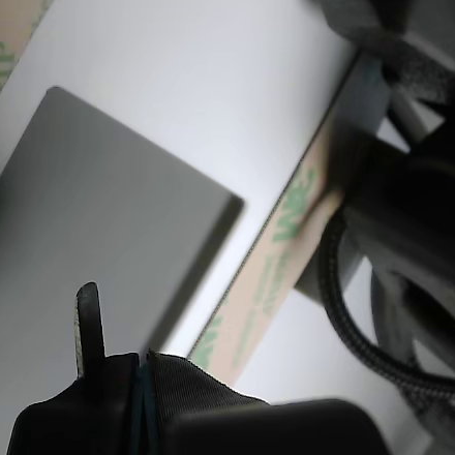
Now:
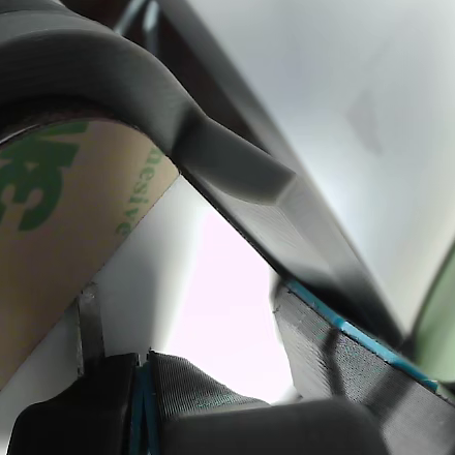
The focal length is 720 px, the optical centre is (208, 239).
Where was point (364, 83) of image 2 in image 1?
out of view
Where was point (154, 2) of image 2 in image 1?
out of view
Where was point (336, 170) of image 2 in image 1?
out of view
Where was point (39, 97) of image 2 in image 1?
out of view
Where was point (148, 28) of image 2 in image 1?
out of view
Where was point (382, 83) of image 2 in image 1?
out of view
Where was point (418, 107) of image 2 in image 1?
out of view
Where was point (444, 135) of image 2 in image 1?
out of view
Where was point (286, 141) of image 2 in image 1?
out of view
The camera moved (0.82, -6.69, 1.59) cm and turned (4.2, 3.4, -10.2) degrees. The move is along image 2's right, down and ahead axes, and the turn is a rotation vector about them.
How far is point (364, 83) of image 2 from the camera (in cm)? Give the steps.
Same point in image 1: out of view, so can't triangulate
Depth: about 31.7 cm
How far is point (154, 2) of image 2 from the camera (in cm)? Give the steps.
Same point in image 1: out of view, so can't triangulate
Depth: about 21.7 cm
